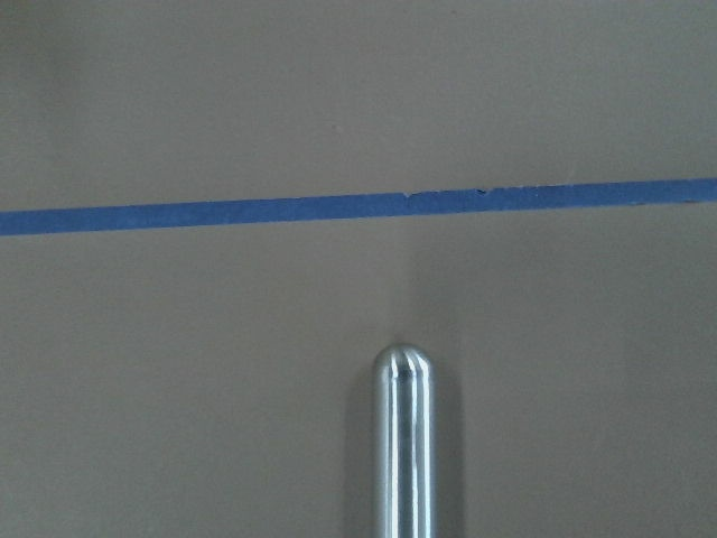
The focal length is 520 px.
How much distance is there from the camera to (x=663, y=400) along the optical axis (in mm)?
216

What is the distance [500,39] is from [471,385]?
0.477 ft

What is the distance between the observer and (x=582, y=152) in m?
0.219

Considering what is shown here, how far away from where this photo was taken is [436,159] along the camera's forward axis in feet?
0.714

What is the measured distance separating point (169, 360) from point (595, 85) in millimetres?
211

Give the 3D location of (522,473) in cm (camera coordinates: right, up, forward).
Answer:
(6.7, -8.2, 21.3)

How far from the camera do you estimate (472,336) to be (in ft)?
0.704

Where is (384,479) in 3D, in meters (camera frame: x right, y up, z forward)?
(0.010, -0.082, 0.206)

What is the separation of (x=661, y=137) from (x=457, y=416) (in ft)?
0.478

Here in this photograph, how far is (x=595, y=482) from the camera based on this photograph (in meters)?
0.213

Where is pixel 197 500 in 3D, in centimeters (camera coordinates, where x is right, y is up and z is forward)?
(-6.5, -9.2, 21.0)

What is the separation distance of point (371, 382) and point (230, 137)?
0.117 metres

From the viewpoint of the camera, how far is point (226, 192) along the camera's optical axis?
215 mm

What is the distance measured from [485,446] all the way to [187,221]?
0.153 m

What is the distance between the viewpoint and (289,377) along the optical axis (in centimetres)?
21.2

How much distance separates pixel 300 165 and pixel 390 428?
11.3 cm

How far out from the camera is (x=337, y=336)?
0.214 metres

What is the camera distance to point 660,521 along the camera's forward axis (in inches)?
8.41
